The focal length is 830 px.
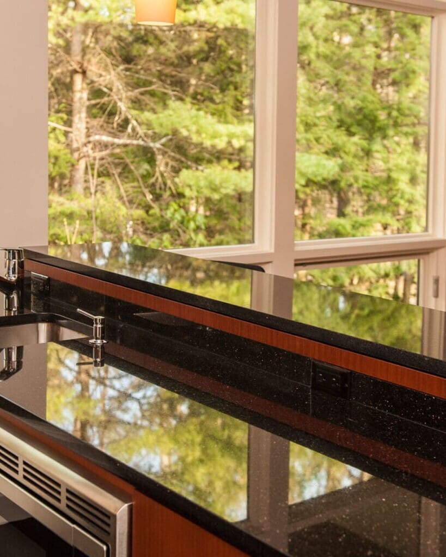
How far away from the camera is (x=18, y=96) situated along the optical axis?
366cm

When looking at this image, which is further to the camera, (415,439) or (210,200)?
(210,200)

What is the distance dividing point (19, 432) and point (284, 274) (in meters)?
3.31

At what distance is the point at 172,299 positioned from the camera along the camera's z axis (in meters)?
2.25

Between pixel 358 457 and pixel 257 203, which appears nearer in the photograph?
pixel 358 457

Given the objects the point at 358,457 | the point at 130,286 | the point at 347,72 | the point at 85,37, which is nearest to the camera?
the point at 358,457

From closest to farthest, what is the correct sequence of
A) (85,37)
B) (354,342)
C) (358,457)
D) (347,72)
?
(358,457)
(354,342)
(85,37)
(347,72)

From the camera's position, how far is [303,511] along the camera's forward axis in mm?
1176

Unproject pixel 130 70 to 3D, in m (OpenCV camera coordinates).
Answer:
(-0.48, -1.08, 4.29)

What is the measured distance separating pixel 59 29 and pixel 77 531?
10.2ft

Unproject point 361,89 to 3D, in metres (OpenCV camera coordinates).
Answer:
(0.88, -1.21, 5.26)

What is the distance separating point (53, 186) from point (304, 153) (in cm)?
163

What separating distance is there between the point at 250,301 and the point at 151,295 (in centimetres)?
41

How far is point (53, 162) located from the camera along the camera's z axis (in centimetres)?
414

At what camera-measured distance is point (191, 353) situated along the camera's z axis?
2152 mm

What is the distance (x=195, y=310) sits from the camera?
84.6 inches

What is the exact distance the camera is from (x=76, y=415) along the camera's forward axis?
1.60 metres

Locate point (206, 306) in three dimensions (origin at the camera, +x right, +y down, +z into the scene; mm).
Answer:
(-43, 71, 2092)

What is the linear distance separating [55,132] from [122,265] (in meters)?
1.68

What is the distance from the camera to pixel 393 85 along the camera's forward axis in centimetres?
546

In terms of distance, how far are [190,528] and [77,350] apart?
3.30 ft

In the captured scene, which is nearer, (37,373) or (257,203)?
(37,373)

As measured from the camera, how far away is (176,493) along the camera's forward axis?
49.0 inches
